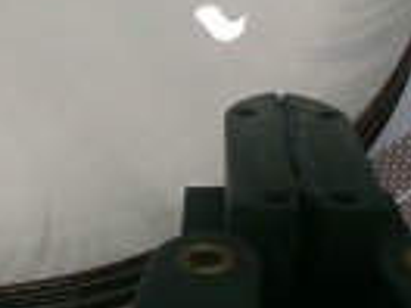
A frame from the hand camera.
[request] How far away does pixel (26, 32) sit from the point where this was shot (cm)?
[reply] 18
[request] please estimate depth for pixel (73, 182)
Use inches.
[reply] 6
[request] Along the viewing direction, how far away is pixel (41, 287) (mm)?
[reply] 117
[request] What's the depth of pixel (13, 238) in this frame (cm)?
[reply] 15
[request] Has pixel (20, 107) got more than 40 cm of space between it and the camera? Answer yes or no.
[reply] No.
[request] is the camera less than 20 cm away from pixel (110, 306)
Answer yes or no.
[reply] Yes.
